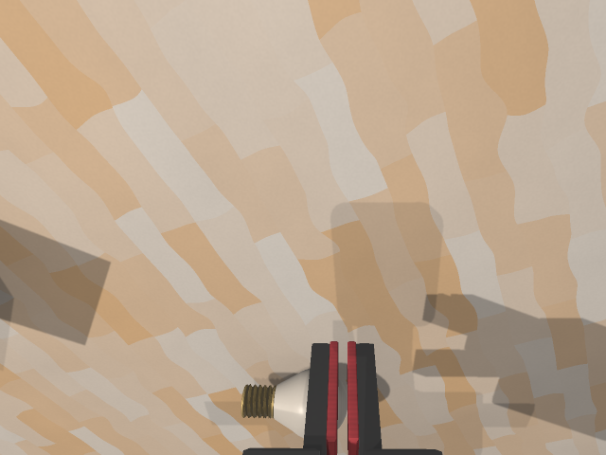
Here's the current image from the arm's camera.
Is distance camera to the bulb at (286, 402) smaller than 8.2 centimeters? no
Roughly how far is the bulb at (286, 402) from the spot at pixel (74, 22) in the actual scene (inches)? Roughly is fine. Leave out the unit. 5
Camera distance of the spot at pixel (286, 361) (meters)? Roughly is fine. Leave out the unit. 0.16
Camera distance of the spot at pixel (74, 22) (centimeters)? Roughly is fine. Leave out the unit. 10
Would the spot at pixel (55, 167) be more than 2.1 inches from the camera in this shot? yes
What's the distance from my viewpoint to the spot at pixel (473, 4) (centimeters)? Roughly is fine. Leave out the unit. 9
